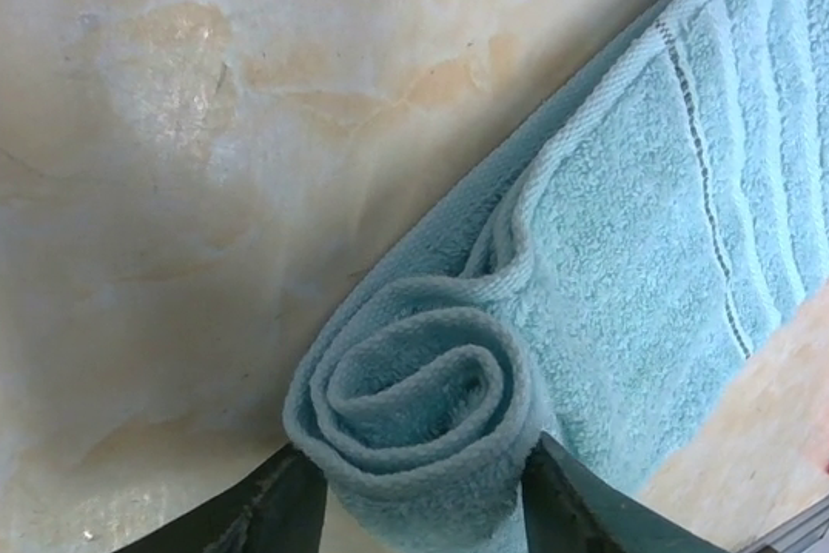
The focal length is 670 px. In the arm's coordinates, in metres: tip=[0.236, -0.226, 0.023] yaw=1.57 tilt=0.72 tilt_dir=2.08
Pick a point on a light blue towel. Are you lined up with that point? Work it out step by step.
Light blue towel: at (564, 313)
Where the gripper would land if it went straight down: (419, 446)
Offset right in the picture ≈ 0.046 m
Offset up in the picture ≈ 0.019 m
Picture right, in the arm's axes = (cos(yaw), sin(yaw)) = (cos(1.57), sin(1.57)) = (0.001, 1.000)
Picture up, in the arm's axes = (-sin(yaw), cos(yaw)) = (-1.000, 0.001)
Move = offset right · picture right + offset up · picture up = 0.046 · (0.001, 1.000) + 0.019 · (-1.000, 0.001) = (-0.019, 0.046) m
New position = tip + move = (0.236, -0.226) + (-0.019, 0.046) = (0.217, -0.180) m
Distance to move = √((-0.019)² + 0.046²) = 0.050 m
Lined up (within 0.02 m)? 0.050 ≥ 0.02, so no
